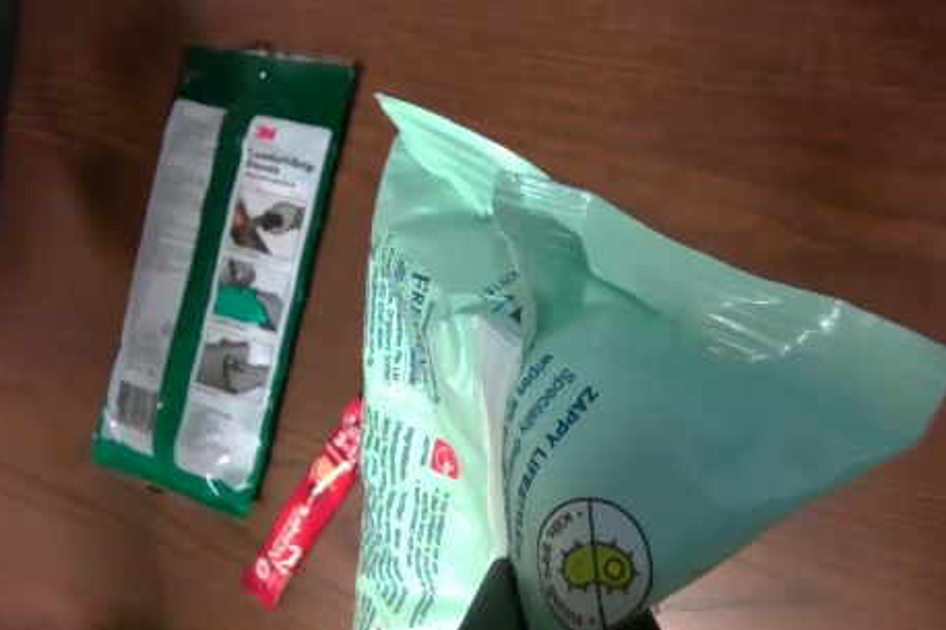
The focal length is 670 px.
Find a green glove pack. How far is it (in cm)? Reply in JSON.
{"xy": [253, 133], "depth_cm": 43.2}
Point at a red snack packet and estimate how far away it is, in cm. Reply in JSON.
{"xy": [321, 492], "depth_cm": 42.3}
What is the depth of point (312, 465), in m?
0.42
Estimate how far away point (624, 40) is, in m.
0.38
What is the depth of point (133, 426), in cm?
45.9
